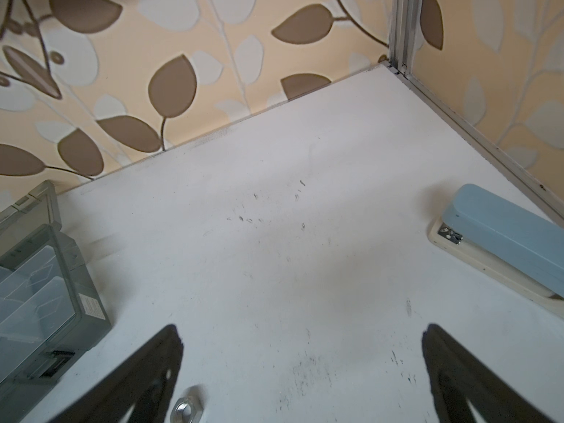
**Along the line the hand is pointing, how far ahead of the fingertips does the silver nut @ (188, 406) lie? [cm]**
Approx. 6.3 cm.

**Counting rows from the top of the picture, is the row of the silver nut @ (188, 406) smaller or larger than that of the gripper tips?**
Larger.

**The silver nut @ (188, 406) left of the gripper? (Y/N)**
Y.

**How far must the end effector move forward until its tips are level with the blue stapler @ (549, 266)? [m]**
Approx. 0.085 m.

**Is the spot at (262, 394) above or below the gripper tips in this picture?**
Below.

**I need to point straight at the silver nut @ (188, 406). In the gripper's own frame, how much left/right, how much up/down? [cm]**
10.6 cm left, 17.8 cm down.

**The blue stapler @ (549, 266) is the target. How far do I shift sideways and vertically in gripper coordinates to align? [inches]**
7.5 in right, 1.5 in down.

